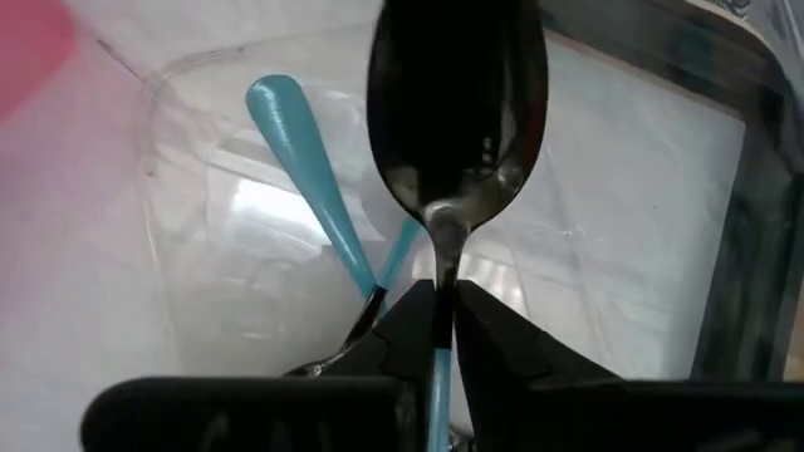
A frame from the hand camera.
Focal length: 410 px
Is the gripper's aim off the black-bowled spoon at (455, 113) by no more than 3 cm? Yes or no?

No.

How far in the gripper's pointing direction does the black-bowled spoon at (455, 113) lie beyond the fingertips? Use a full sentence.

Projected onto the approach axis, the distance from the fingertips to the black-bowled spoon at (455, 113) comes to 16 mm.

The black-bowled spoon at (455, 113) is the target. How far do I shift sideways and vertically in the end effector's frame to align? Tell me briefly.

It's 2 mm right and 46 mm up.

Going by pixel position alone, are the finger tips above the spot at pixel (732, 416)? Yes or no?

Yes.

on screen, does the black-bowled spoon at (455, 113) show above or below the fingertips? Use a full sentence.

In the picture, the black-bowled spoon at (455, 113) is above the fingertips.

